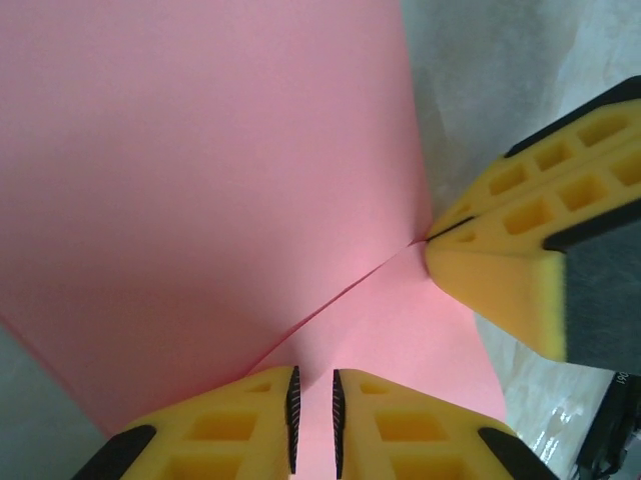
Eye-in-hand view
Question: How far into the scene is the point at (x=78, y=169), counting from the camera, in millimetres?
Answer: 63mm

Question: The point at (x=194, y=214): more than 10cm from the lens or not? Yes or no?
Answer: No

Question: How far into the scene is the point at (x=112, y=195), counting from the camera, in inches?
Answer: 2.6in

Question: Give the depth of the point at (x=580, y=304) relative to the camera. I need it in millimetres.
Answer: 84mm

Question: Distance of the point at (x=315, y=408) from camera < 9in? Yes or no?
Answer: Yes

